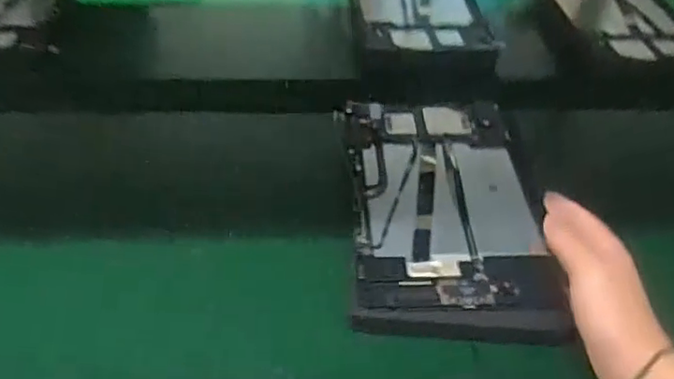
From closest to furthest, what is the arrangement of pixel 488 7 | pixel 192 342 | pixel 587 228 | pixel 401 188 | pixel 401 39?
pixel 587 228, pixel 401 188, pixel 192 342, pixel 401 39, pixel 488 7

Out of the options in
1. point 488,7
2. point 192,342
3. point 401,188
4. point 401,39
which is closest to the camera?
point 401,188

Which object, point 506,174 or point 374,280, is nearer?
point 374,280

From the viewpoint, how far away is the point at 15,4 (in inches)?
28.78

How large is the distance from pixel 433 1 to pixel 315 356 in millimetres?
454

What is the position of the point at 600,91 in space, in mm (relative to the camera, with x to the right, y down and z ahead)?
(313, -117, 734)

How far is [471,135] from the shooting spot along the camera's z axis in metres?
0.576

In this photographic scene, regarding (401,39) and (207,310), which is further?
(401,39)

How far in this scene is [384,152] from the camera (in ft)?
1.821

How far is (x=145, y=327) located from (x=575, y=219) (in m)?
0.379

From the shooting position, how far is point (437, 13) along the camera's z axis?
738 mm

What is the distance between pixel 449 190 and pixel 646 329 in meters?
0.193

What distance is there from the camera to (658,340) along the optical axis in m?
0.360

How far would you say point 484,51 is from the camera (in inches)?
26.95

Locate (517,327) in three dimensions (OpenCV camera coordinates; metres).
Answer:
(0.128, 0.098, 0.446)

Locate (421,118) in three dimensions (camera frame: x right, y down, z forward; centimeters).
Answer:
(8.1, -6.8, 59.0)

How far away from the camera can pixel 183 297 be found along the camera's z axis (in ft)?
1.898

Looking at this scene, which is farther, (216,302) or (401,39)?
(401,39)

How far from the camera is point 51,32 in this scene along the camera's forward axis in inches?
27.86

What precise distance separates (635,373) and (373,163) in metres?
0.261

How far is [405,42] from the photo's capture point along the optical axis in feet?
2.249

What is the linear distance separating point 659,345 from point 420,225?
0.187 m

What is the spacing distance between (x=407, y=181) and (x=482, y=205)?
0.214ft
